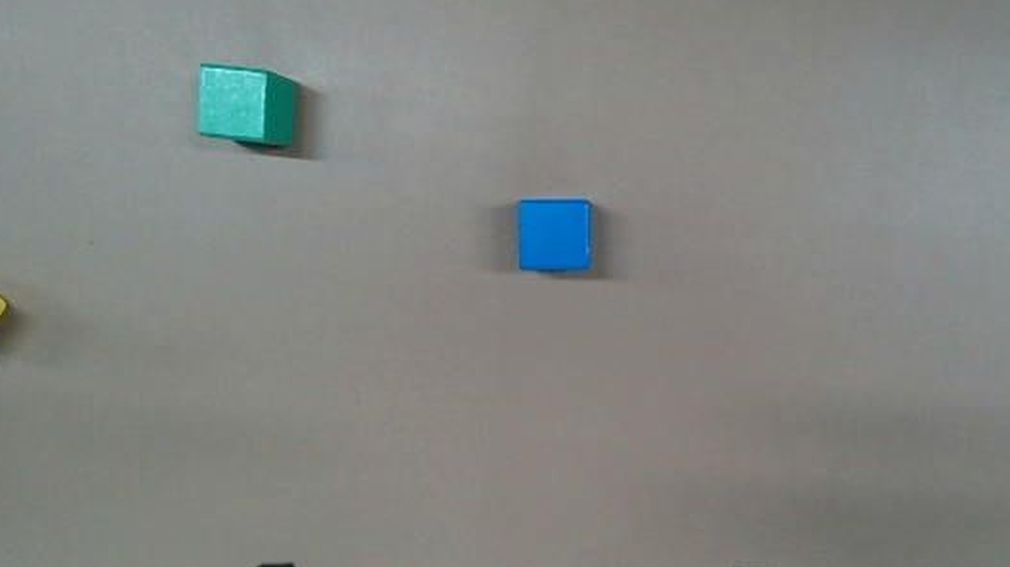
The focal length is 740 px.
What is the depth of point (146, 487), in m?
0.609
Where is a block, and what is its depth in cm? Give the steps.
Location: (247, 105)
Endpoints: (243, 143), (251, 69)
Apparent span = √((251 - 243)² + (143 - 69)²) = 74 px
True span ≈ 5.2 cm
Depth = focal length · true span / apparent span = 740 · 5.2 / 74 = 52.0 cm
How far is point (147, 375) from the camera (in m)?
0.596
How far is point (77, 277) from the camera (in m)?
0.587
